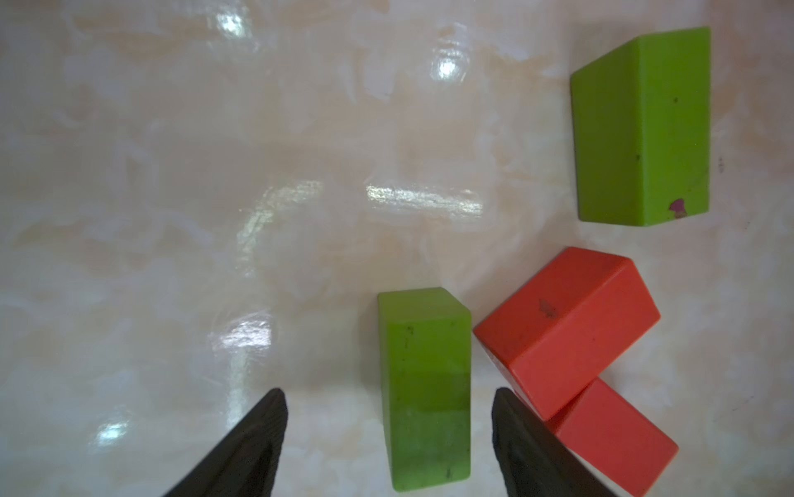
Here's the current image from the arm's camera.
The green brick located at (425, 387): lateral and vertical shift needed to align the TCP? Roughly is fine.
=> right 1 centimetre; up 1 centimetre
